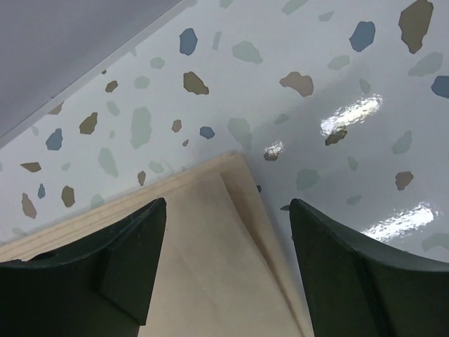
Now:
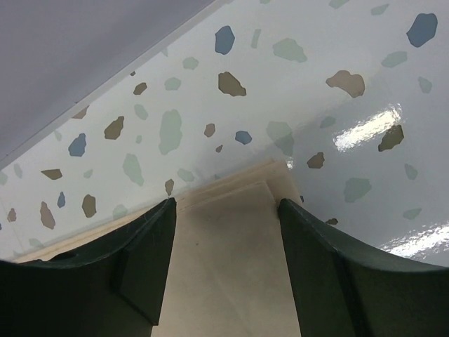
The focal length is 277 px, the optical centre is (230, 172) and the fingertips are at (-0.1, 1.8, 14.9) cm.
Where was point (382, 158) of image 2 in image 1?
[328, 151]
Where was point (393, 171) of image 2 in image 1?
[337, 163]
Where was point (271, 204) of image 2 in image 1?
[231, 193]
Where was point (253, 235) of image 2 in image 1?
[217, 221]
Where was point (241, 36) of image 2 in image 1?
[203, 38]
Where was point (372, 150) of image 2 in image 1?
[320, 144]
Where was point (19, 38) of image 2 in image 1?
out of view
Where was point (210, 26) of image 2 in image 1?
[174, 28]
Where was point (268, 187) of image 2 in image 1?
[229, 177]
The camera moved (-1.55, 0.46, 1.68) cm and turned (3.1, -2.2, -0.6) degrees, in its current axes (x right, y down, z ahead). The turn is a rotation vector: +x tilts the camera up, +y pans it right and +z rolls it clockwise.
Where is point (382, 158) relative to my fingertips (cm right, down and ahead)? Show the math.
Same point in image 1: (328, 151)
Lens distortion: small
Without the rotation = (328, 151) rotated by (-3.1, 2.2, 0.6) degrees = (340, 167)
Disparity in x = 340 - 382 = -42 px
Pixels from centre = 340 - 230 = 110 px
Depth = (focal length * move right - pixels from centre * move ahead) / disparity = (277 * (-1.55) - 110 * 1.68) / (-42) = (-429.35 - 184.8) / (-42) = -614.15 / (-42) = 14.6 cm
Right of the camera = (x - centre x) * depth / focal length = (382 - 230) * 14.6 / 277 = 8.0 cm
Down from the camera = (y - centre y) * depth / focal length = (158 - 172) * 14.6 / 277 = -0.7 cm
From the fingertips = (right, down, depth) - fingertips = (8.0, -0.7, 14.6) - (-0.1, 1.8, 14.9) = (8.1, -2.5, -0.3) cm
Between the fingers? no
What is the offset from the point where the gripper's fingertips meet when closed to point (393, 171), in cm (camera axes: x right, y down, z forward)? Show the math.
Same point in image 1: (337, 163)
Lens distortion: small
Without the rotation = (337, 163) rotated by (-3.1, 2.2, 0.6) degrees = (349, 179)
Disparity in x = 349 - 393 = -44 px
Pixels from centre = 349 - 230 = 119 px
Depth = (focal length * move right - pixels from centre * move ahead) / disparity = (277 * (-1.55) - 119 * 1.68) / (-44) = (-429.35 - 199.92) / (-44) = -629.27 / (-44) = 14.3 cm
Right of the camera = (x - centre x) * depth / focal length = (393 - 230) * 14.3 / 277 = 8.4 cm
Down from the camera = (y - centre y) * depth / focal length = (171 - 172) * 14.3 / 277 = -0.1 cm
From the fingertips = (right, down, depth) - fingertips = (8.4, -0.1, 14.3) - (-0.1, 1.8, 14.9) = (8.5, -1.9, -0.6) cm
Between the fingers? no
